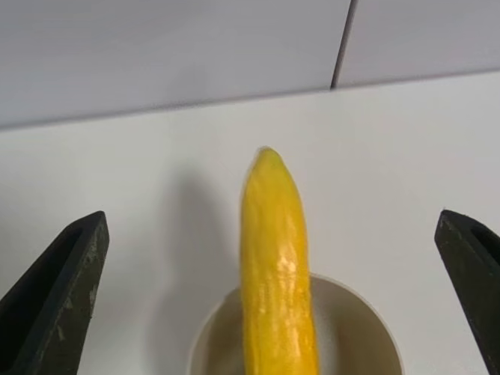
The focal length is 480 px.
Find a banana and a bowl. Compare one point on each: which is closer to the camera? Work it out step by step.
Banana: at (280, 324), depth ≈ 22.2 cm
Bowl: at (370, 370), depth ≈ 27.7 cm
Depths: 22.2 < 27.7
Closer to the camera: banana
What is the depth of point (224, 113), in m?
0.38
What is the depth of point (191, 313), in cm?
32.6
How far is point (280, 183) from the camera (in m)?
0.24
